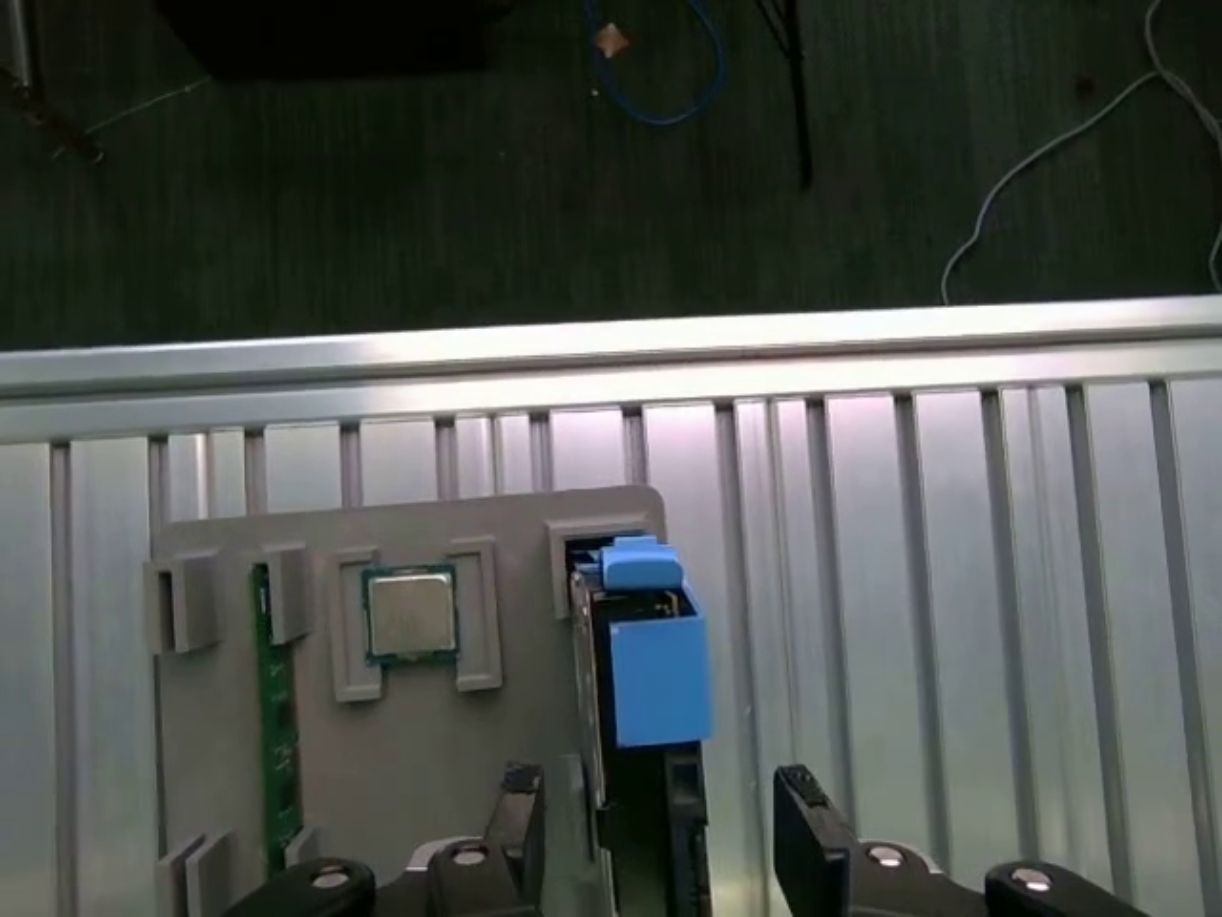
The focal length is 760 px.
is the processor chip near (409, 600) thinner than 2 in across Yes
How far is the processor chip near (409, 600) from me, looking through this camera (inches)? Tell me briefly. Close to 11.4 in.
